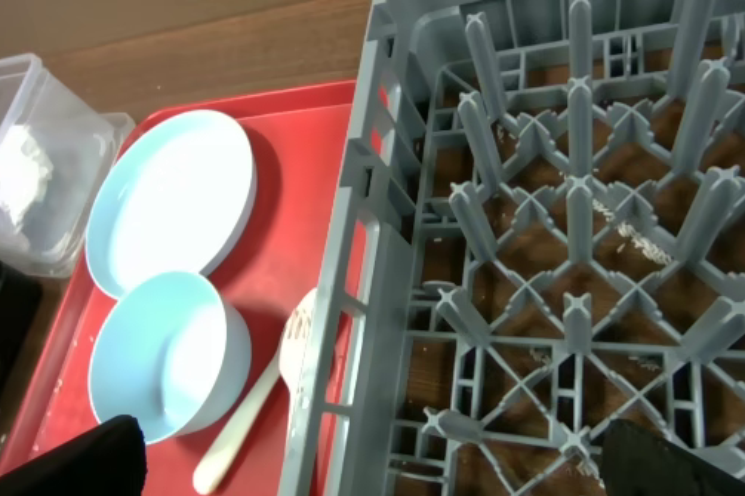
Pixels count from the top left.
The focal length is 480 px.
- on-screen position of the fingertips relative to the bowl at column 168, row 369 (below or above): below
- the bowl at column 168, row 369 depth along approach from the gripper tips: 22 centimetres
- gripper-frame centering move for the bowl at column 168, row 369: left: 15 centimetres; down: 15 centimetres
